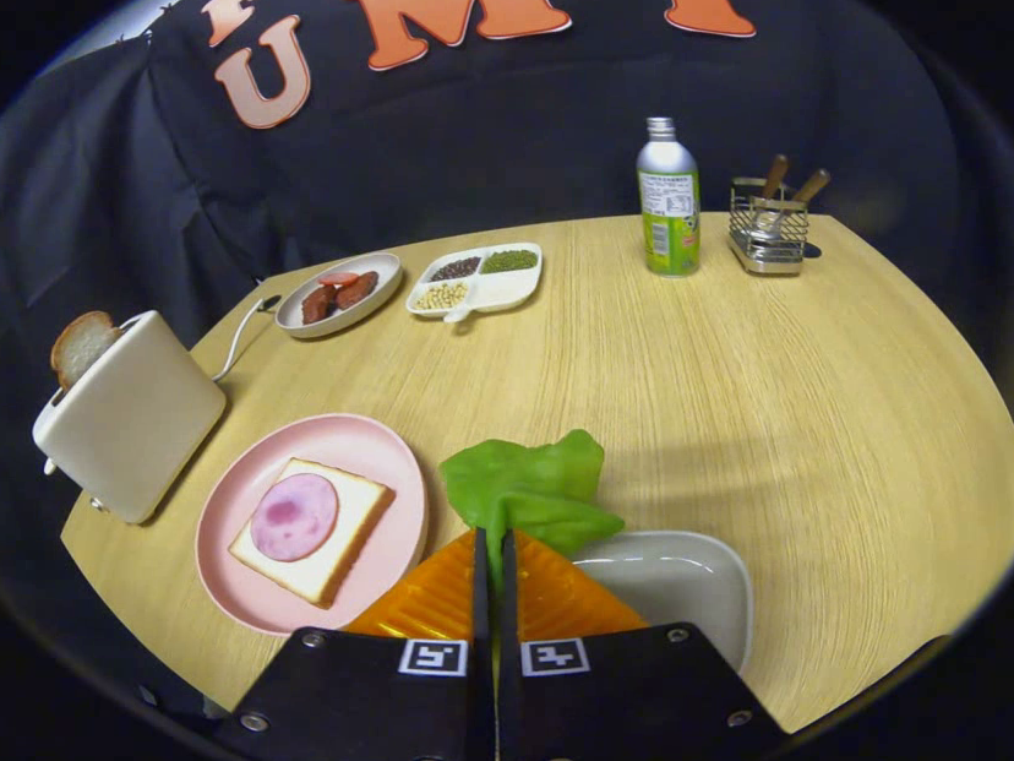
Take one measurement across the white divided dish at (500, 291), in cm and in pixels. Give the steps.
Physical size ≈ 17.3 cm
Edges: (408, 298), (542, 265)
Size in the image = √((542 − 408)² + (298 − 265)²) = 138 px
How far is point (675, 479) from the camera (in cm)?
23.1
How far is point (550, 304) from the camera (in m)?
0.425
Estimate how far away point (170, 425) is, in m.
0.327
